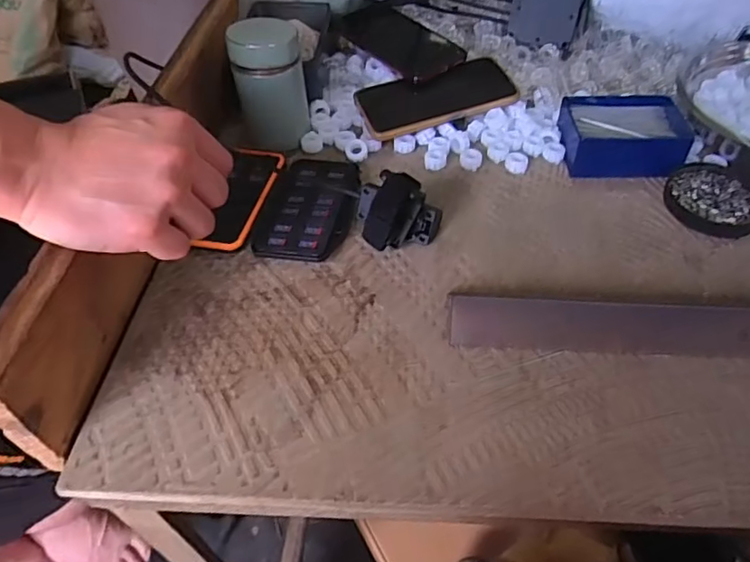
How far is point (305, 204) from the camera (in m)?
0.513
